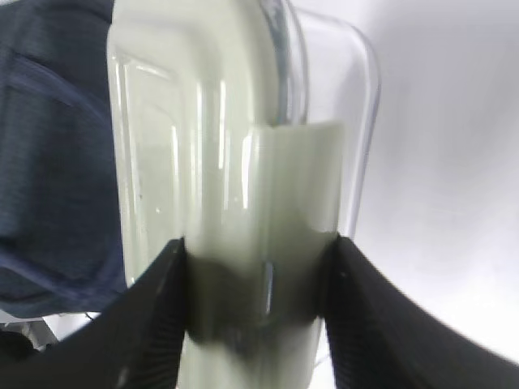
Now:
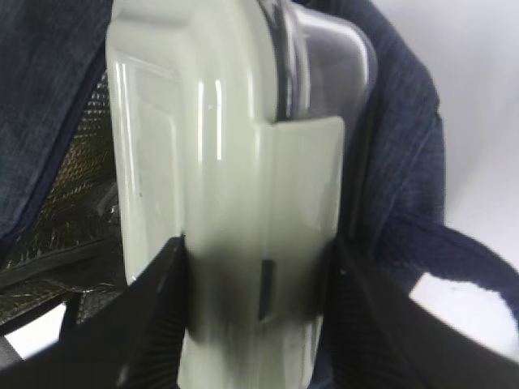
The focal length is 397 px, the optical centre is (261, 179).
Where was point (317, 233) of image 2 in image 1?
moved
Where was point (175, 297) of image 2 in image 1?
on the gripper
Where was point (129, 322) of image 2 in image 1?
on the gripper
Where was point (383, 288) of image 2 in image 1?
on the gripper
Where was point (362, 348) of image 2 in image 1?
on the gripper
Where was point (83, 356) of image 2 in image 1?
on the gripper
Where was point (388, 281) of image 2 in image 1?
on the gripper
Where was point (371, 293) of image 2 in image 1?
on the gripper
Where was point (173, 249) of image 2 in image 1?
on the gripper
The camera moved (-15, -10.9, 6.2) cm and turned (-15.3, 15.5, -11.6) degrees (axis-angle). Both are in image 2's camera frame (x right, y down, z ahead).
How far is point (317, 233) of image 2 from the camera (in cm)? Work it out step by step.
In image 1: it moved, so can't triangulate
Estimated depth ≈ 10.2 cm
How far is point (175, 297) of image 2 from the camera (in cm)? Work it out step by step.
In image 1: it moves with the camera, so can't triangulate
Estimated depth ≈ 9.3 cm
